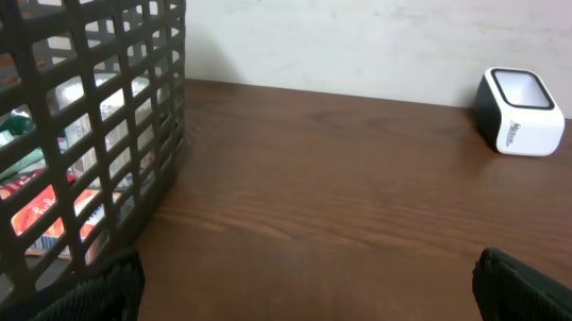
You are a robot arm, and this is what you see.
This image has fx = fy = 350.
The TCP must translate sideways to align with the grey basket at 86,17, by 11.5 cm to the left.
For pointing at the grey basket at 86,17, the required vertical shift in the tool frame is up.
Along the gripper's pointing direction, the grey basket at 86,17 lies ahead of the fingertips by 11.9 cm.
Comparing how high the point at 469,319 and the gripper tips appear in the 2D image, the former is lower.
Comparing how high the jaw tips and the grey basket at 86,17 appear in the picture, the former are lower.
